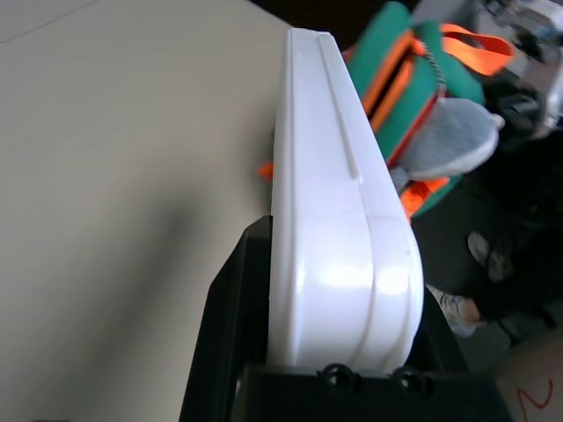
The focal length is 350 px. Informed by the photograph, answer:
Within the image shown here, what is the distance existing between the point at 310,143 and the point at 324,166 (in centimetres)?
1.2

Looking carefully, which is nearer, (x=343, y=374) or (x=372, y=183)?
(x=343, y=374)

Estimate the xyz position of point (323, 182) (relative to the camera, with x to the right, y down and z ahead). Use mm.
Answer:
(11, -8, 88)

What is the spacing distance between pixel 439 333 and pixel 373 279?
1.01 inches

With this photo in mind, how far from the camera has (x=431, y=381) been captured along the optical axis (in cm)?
6.3

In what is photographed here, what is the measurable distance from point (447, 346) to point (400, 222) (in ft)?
0.098

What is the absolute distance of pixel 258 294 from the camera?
0.280ft

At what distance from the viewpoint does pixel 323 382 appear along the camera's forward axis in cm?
6.1

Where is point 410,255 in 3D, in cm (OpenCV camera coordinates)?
(2.7, 0.9, 7.4)

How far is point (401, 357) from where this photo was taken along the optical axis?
75mm

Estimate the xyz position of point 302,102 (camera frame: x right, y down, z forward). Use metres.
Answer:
(0.007, -0.038, 0.121)

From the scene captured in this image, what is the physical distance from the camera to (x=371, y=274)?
0.232 ft

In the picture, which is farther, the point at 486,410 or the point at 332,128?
the point at 332,128

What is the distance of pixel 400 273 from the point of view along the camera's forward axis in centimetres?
7.2

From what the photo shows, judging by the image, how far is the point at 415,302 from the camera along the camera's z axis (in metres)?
0.072

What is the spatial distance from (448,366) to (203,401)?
51mm

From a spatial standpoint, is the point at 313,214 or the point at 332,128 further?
the point at 332,128

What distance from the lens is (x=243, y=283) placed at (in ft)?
0.287

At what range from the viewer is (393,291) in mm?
71

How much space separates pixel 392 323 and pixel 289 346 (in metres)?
0.022

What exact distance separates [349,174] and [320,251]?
2.9cm
